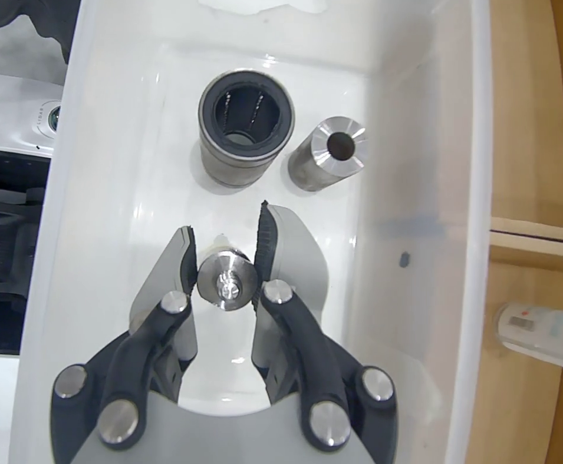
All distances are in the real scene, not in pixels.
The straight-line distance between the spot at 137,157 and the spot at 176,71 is 7.5 cm.
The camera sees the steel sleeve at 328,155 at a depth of 17.5 cm.
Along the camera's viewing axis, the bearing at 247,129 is 19.9 cm out.
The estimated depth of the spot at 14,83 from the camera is 37.9 cm.
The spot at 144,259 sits 19.3 cm from the camera.
